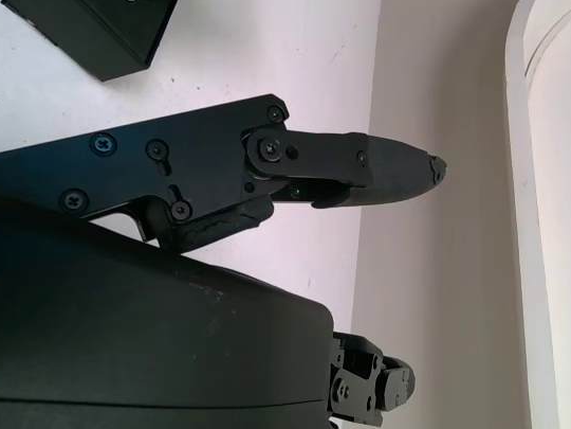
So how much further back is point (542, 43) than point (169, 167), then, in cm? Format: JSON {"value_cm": 73}
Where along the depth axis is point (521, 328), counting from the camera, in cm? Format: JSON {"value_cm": 54}
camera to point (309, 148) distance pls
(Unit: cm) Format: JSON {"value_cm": 10}
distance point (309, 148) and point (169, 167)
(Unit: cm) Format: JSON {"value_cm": 3}
